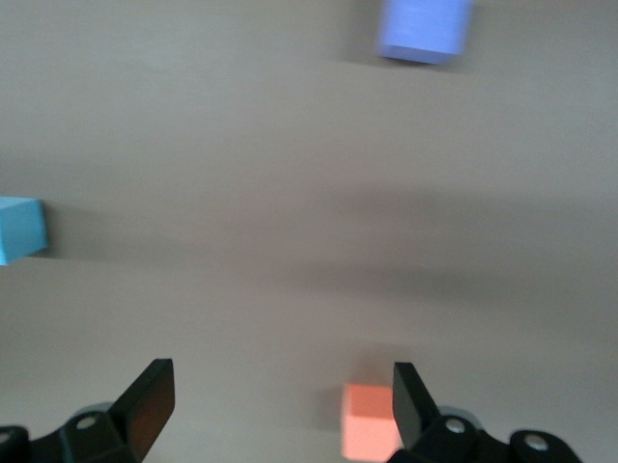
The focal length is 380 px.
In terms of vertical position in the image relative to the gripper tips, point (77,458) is further down.
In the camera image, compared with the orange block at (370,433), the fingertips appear higher.
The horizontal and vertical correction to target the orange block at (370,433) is 8.3 cm right and 20.8 cm down.
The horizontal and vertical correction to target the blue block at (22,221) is 30.5 cm left and 4.4 cm up.
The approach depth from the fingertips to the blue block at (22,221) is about 25.3 cm.
